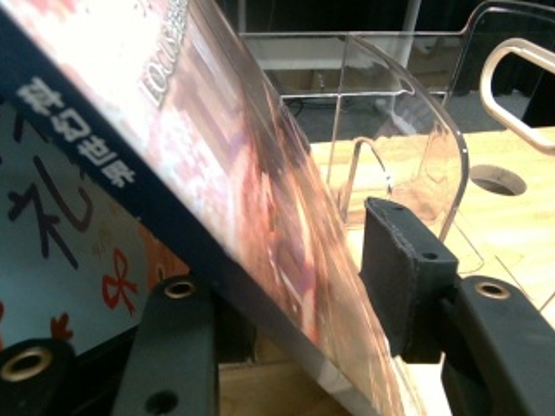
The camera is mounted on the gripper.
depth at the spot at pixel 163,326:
6cm
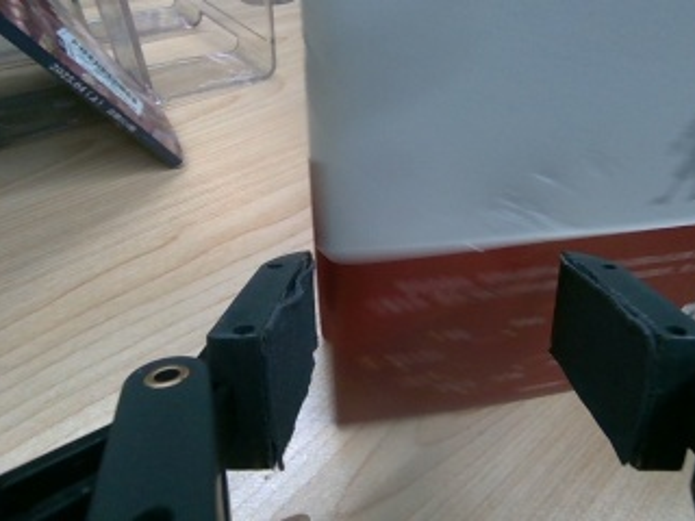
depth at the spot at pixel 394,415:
14cm
